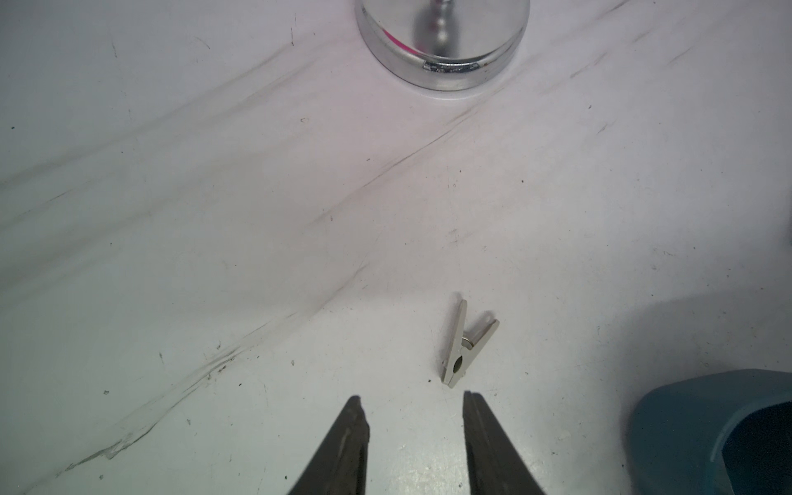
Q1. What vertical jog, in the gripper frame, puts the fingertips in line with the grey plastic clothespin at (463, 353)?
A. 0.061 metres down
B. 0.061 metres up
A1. A.

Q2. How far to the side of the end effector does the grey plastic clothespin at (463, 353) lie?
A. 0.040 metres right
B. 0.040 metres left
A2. A.

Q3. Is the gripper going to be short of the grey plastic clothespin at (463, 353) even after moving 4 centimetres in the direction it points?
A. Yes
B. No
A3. A.

